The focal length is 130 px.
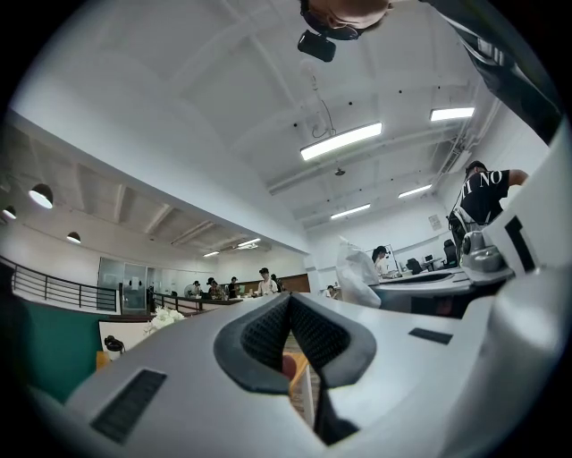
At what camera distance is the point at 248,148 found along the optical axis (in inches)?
92.48

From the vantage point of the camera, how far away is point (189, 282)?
5506 millimetres

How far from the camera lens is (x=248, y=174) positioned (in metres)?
2.62

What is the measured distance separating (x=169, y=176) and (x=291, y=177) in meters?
2.43

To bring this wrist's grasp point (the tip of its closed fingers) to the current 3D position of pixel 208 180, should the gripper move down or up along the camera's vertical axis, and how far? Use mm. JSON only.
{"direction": "up", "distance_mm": 703}

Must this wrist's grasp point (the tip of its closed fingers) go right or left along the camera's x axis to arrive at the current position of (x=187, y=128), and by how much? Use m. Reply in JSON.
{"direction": "left", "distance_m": 1.427}

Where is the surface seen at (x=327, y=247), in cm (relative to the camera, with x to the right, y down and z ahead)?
(159.5, 77.8, 507.2)

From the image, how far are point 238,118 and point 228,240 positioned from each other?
16.737 ft

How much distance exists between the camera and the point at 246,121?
74.05 inches

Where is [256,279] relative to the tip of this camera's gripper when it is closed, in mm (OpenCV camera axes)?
(-1415, 2377, 5847)

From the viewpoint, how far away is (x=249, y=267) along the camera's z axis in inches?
244.36

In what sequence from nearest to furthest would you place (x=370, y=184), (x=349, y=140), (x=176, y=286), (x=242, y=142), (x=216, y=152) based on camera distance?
(x=349, y=140) → (x=216, y=152) → (x=242, y=142) → (x=370, y=184) → (x=176, y=286)

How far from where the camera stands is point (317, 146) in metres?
1.62

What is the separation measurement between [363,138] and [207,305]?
156.48 inches

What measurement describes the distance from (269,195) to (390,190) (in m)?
4.07

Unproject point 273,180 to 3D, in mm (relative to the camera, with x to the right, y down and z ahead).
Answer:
(-307, -1164, 3223)

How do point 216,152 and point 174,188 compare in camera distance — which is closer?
point 174,188

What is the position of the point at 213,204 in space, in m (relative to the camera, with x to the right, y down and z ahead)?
(-0.958, -0.300, 1.630)

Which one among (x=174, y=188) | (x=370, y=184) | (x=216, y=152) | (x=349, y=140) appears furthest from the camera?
(x=370, y=184)

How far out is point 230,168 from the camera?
84.24 inches

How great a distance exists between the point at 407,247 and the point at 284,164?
198.90 inches

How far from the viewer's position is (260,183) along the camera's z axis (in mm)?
3000

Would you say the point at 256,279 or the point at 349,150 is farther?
the point at 256,279

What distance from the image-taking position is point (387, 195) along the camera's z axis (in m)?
4.09

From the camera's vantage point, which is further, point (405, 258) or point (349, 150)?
point (405, 258)

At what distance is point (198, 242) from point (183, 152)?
5.31 meters

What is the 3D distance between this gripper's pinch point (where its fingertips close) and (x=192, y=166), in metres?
1.99
